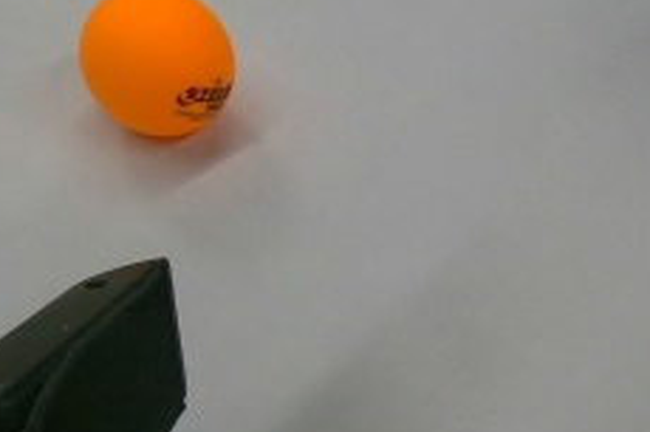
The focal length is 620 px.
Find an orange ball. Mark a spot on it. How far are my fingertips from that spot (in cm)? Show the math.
Where the fingertips would meet: pixel (473, 282), depth ≈ 11.2 cm
Orange ball: pixel (159, 60), depth ≈ 15.6 cm
Forward = object depth - fingertip depth = 15.6 - 11.2 = 4.4 cm
Right of the fingertips ≈ -7.6 cm
Down from the fingertips ≈ -5.6 cm
Total distance = √(forward² + right² + down²) = √(4.4² + (-7.6)² + (-5.6)²) = 10.4 cm
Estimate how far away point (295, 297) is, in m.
0.165
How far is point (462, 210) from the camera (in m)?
0.192
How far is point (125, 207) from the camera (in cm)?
16.8
